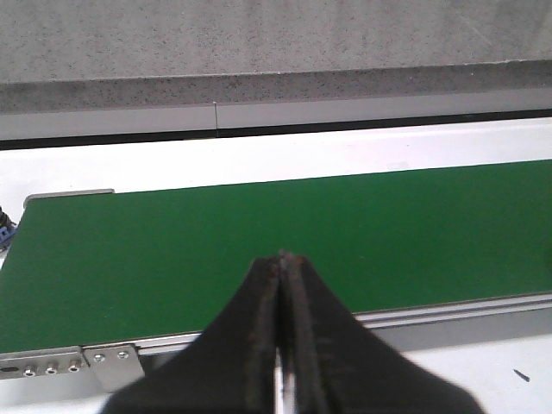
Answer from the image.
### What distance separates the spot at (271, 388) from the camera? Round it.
Roughly 0.07 m

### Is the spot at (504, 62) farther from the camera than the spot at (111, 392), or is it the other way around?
The spot at (504, 62)

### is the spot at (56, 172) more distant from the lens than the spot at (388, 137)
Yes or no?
No

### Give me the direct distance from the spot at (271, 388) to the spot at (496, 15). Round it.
Roughly 0.61 m

